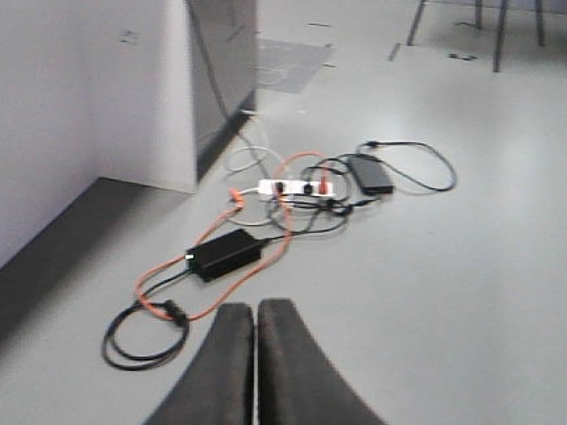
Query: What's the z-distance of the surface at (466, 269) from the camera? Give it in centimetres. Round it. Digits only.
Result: 166
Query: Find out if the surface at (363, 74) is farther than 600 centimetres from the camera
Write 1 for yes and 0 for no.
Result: 0
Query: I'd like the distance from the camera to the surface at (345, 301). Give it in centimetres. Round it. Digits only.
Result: 153
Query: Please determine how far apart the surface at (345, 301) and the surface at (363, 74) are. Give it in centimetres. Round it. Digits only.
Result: 150
